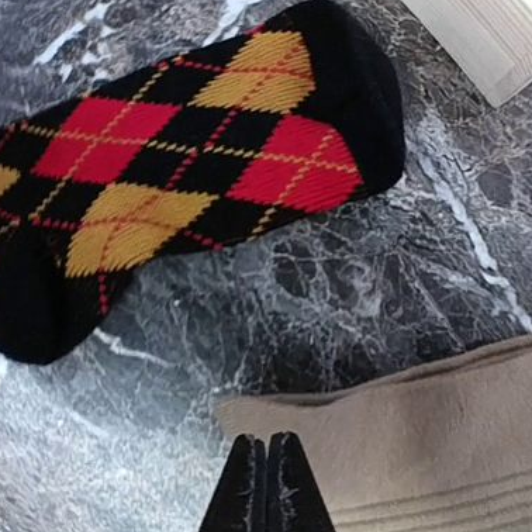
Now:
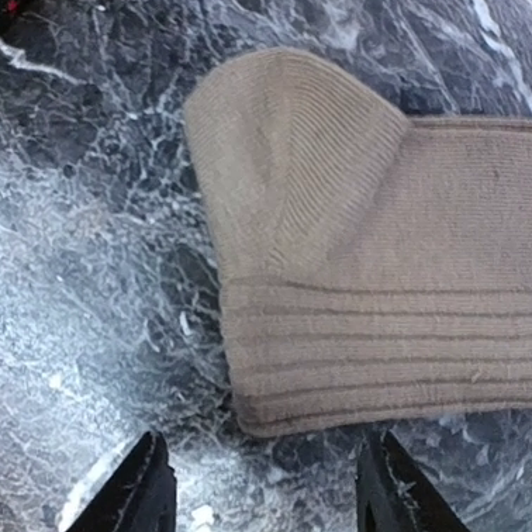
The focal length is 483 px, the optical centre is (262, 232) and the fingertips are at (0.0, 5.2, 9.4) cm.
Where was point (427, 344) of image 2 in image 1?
out of view
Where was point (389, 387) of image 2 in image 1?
out of view
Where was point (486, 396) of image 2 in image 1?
out of view
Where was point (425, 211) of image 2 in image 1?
[408, 446]
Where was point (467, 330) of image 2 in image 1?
[448, 518]
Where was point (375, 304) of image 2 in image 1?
[376, 514]
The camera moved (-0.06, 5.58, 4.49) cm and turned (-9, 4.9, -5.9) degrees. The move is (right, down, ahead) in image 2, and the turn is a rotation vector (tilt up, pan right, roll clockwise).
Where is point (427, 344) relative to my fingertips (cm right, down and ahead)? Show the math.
Same point in image 1: out of view, so can't triangulate
Depth ≈ 11.5 cm
Right of the camera ≈ 4.1 cm
Down from the camera ≈ 2.8 cm
Offset = (right, down, depth) − fingertips = (4.1, 2.8, 11.5) − (0.0, 5.2, 9.4) = (4.1, -2.4, 2.1) cm
Is that point where the fingertips would close? no
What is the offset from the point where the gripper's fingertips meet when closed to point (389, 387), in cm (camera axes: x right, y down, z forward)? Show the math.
Same point in image 1: out of view, so can't triangulate
Depth ≈ 11.5 cm
Right of the camera ≈ 3.2 cm
Down from the camera ≈ 3.9 cm
Offset = (right, down, depth) − fingertips = (3.2, 3.9, 11.5) − (0.0, 5.2, 9.4) = (3.2, -1.3, 2.1) cm
Is that point where the fingertips would close? no
